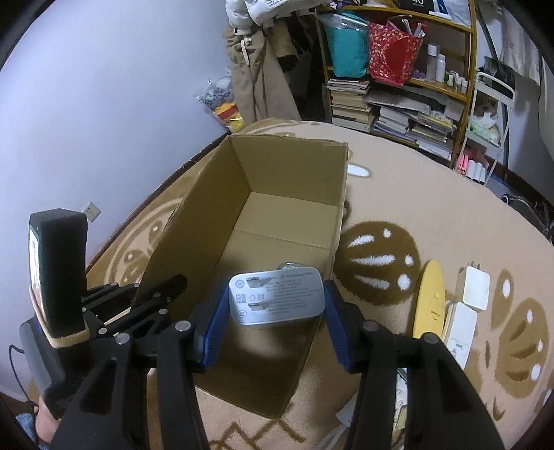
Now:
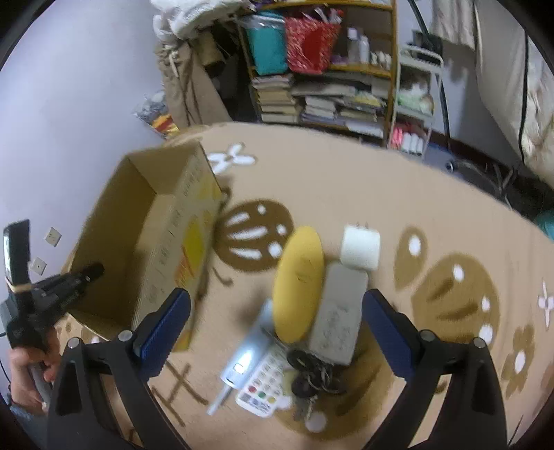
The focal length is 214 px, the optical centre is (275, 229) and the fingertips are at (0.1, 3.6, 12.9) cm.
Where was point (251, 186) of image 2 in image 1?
[372, 204]
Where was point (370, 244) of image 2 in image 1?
[483, 286]
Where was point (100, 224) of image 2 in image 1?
[188, 222]
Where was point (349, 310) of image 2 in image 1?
[463, 348]
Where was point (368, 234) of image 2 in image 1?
[482, 276]
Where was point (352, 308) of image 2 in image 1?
[465, 346]
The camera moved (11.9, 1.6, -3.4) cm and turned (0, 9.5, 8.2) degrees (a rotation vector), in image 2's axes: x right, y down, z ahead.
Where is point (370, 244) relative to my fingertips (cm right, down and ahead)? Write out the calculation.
In image 1: (483, 286)
Lens distortion: too large to triangulate
Depth ~ 23.2 cm
Right of the camera ~ 11.0 cm
Down from the camera ~ 1.7 cm
Offset = (right, down, depth) - fingertips = (11.0, 1.7, 23.2) - (0.1, 3.6, 12.9) = (10.9, -1.9, 10.3) cm
If I closed now, would that point be between the fingertips? no
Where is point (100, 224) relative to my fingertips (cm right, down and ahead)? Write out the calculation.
In image 1: (188, 222)
Lens distortion: too large to triangulate
Depth ~ 22.2 cm
Right of the camera ~ -24.1 cm
Down from the camera ~ -0.7 cm
Offset = (right, down, depth) - fingertips = (-24.1, -0.7, 22.2) - (0.1, 3.6, 12.9) = (-24.2, -4.3, 9.3) cm
If I closed now, would that point be between the fingertips? no
